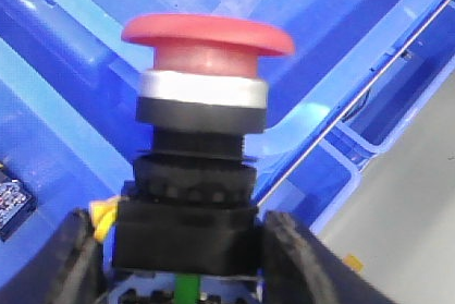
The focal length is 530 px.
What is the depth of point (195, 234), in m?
0.113
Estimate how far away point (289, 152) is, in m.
0.267
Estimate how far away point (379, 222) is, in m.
1.177
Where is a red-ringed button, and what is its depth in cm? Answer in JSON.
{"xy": [207, 45], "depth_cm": 11.5}
